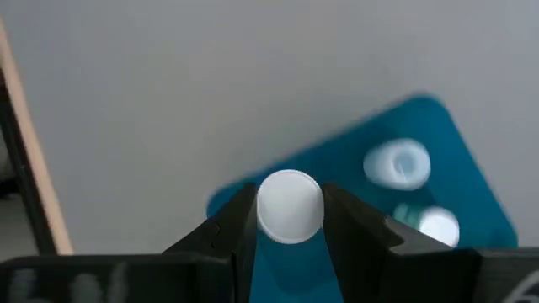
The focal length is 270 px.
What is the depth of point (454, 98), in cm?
25.4
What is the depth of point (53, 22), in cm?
29.5
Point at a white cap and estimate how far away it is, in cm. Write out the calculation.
Location: (289, 197)
Edges: (290, 170), (290, 243)
Span in the image = 243 - 170 = 73 px
Real span ≈ 2.6 cm
Depth = focal length · real span / span in the image = 270 · 2.6 / 73 = 9.6 cm
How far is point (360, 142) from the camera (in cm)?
25.2
